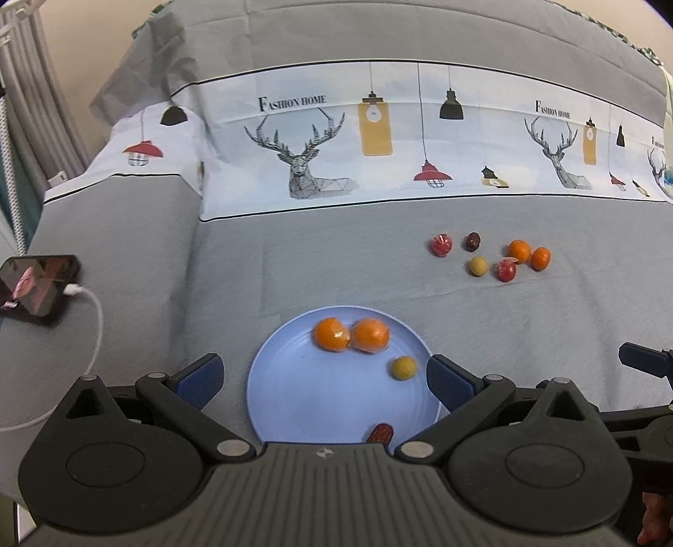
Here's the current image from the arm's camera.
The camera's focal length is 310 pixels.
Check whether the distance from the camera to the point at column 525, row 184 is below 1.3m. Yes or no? Yes.
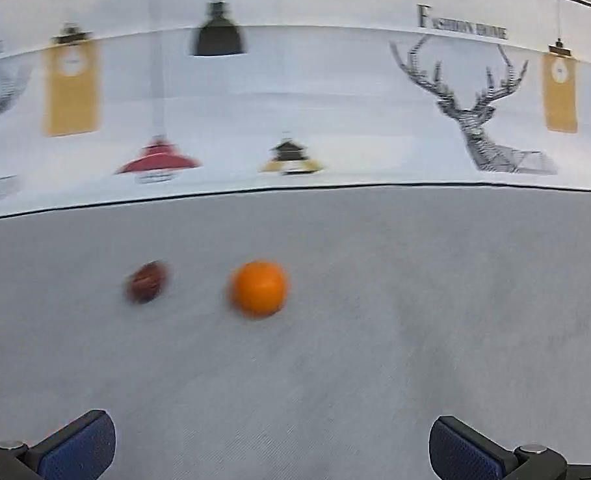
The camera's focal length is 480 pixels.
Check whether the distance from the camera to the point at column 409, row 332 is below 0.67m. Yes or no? Yes.
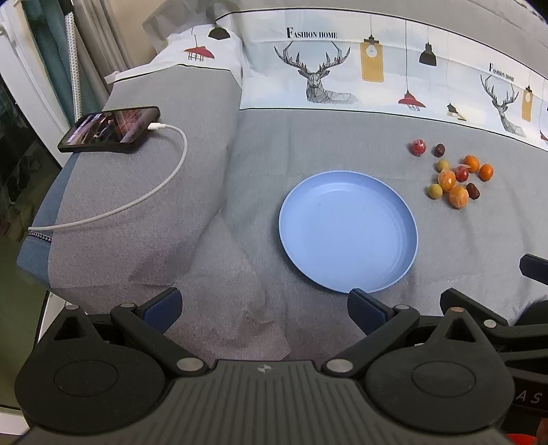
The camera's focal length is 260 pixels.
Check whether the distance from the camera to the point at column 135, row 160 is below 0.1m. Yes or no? No.
